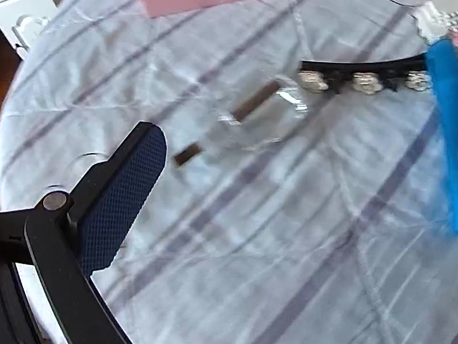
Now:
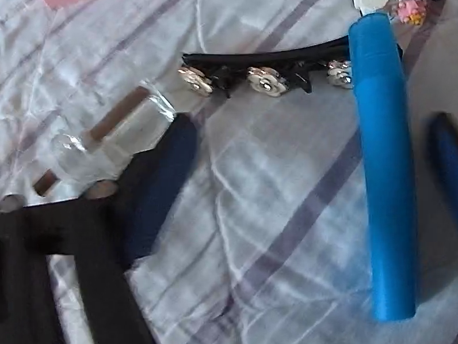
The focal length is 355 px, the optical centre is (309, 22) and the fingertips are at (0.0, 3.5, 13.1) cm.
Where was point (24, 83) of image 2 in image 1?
[136, 78]
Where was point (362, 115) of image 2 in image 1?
[441, 101]
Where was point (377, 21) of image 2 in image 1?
[446, 43]
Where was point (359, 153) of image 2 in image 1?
[435, 130]
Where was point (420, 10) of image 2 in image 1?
out of view
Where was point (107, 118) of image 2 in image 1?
[247, 105]
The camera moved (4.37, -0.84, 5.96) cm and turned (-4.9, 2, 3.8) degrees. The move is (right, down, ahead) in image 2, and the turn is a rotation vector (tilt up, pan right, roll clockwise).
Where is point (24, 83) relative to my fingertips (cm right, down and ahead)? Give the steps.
Match in image 1: (136, 78)
Lens distortion: too large to triangulate
Depth by eye ≈ 15.3 cm
Right of the camera ≈ -16.4 cm
Down from the camera ≈ 3.5 cm
Offset = (right, down, depth) - fingertips = (-16.4, 3.5, 15.3) - (0.0, 3.5, 13.1) = (-16.4, 0.0, 2.2) cm
Between the fingers? no
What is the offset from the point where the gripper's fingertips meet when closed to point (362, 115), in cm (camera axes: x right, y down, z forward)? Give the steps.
Match in image 1: (441, 101)
Lens distortion: too large to triangulate
Depth by eye ≈ 10.4 cm
Right of the camera = (x - centre x) · depth / focal length = (362 - 309) · 10.4 / 355 = 1.6 cm
Down from the camera = (y - centre y) · depth / focal length = (115 - 22) · 10.4 / 355 = 2.7 cm
Offset = (right, down, depth) - fingertips = (1.6, 2.7, 10.4) - (0.0, 3.5, 13.1) = (1.6, -0.8, -2.7) cm
Between the fingers? maybe
